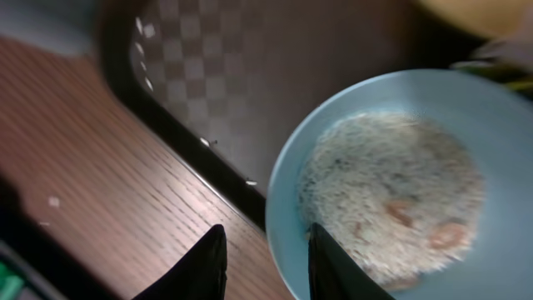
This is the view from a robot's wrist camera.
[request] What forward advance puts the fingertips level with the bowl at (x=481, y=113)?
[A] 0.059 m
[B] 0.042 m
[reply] B
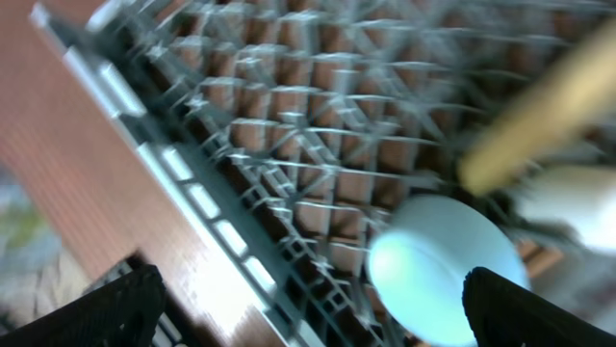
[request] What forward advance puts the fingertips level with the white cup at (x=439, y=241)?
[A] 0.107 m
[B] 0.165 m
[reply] A
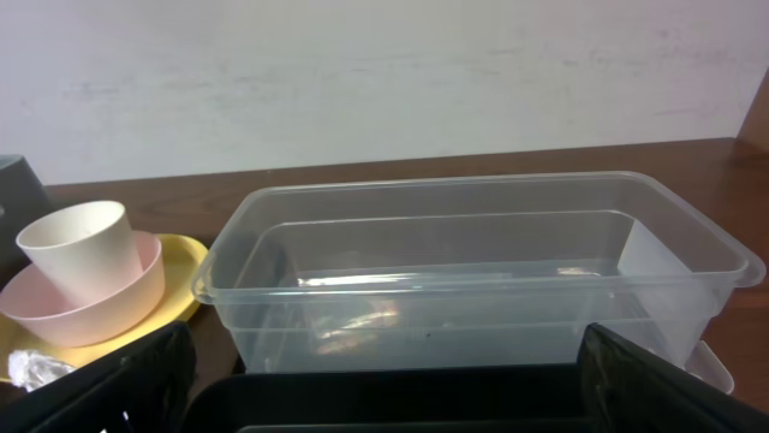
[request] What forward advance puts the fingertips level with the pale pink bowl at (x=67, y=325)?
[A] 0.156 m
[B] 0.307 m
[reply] A
